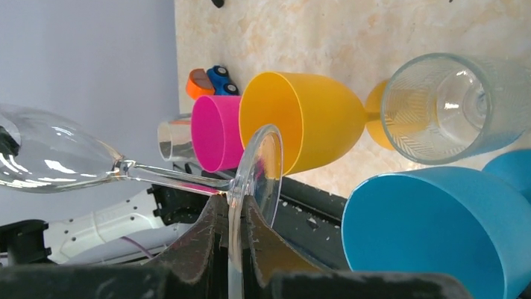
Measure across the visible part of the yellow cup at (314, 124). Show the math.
Physical span ≈ 10.3 cm
Edge pixels: (239, 121), (363, 127)
Span in pixels = √((363 - 239)² + (127 - 121)²) = 124 px
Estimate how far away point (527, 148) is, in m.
0.24
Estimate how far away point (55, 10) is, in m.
0.72
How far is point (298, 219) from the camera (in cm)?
48.7
